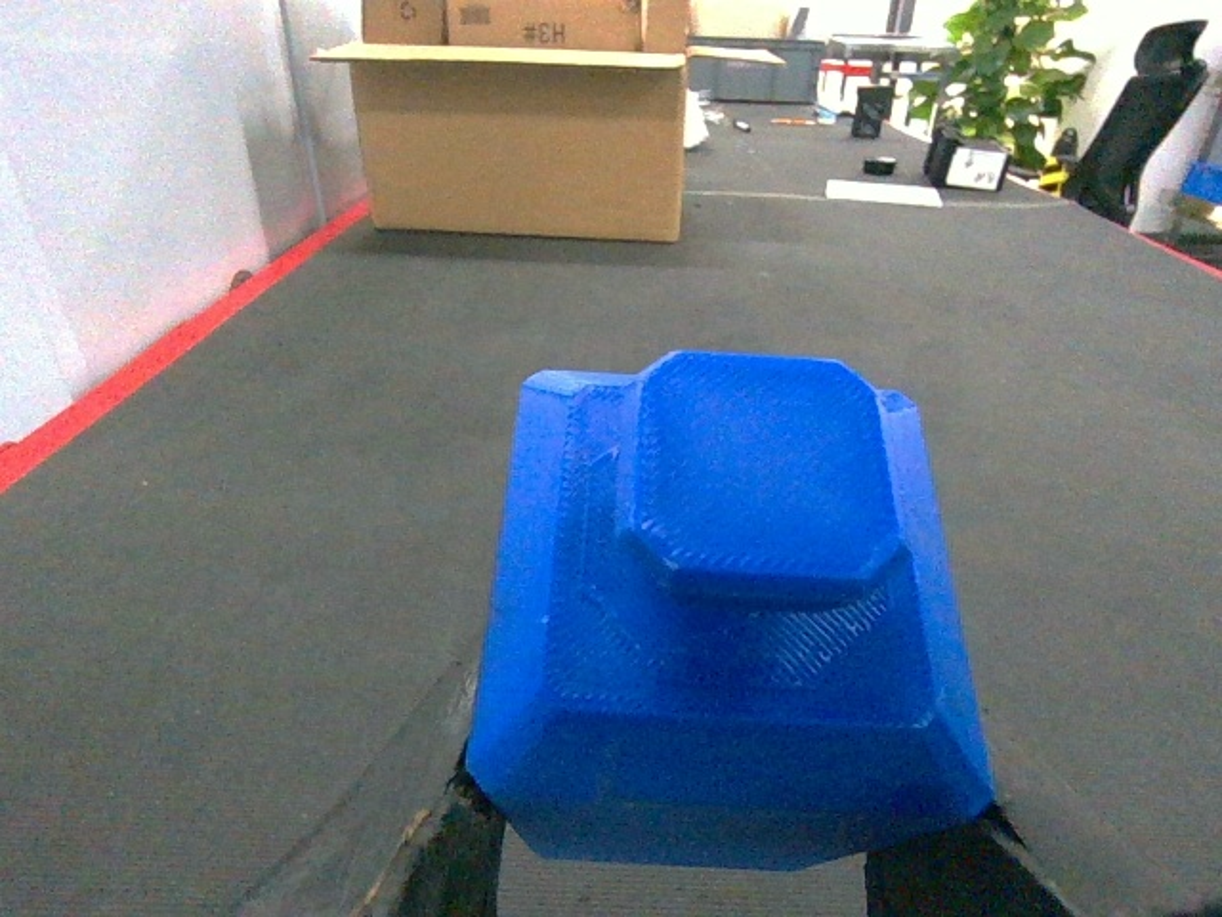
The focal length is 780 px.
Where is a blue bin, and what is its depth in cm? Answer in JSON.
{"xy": [728, 679], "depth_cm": 6.4}
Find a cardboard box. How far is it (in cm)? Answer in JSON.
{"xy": [554, 33], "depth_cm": 101.3}
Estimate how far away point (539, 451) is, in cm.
7.6
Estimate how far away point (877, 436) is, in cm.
6.9
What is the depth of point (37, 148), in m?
0.63
